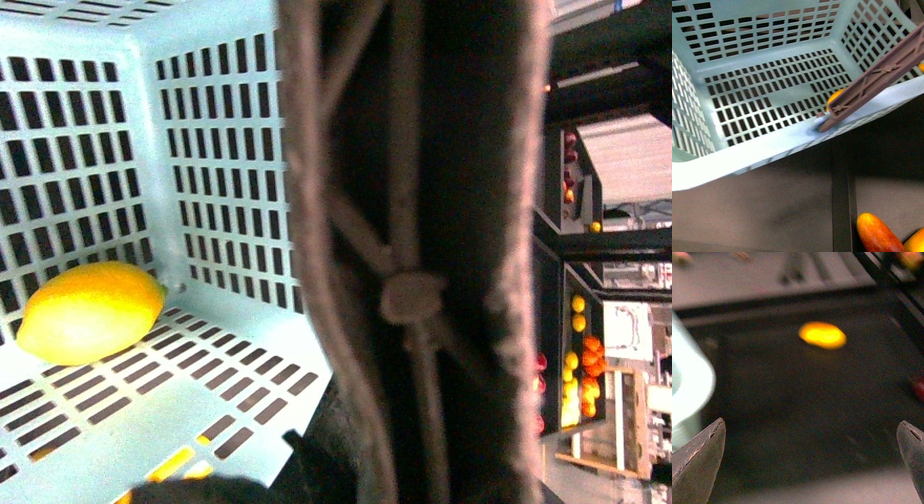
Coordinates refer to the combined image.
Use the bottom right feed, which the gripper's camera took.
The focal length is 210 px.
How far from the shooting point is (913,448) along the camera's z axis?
8.8 cm

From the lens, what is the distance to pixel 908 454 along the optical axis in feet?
0.30

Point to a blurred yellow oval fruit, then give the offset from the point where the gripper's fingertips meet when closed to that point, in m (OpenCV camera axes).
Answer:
[822, 335], offset (0.071, -0.154, 0.549)

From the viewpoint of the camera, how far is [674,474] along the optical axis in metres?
0.06

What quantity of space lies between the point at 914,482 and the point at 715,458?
0.09 m

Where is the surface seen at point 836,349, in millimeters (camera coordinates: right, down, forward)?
(119, -88, 648)

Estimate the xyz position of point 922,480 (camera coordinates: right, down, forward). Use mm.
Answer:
(50, 42, 84)

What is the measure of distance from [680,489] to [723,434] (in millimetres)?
32

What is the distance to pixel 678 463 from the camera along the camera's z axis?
68 millimetres

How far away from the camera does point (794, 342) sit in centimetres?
65.9

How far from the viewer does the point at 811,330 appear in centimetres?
66.1

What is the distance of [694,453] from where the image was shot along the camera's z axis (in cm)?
7.3

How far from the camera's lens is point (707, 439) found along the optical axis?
3.18 inches
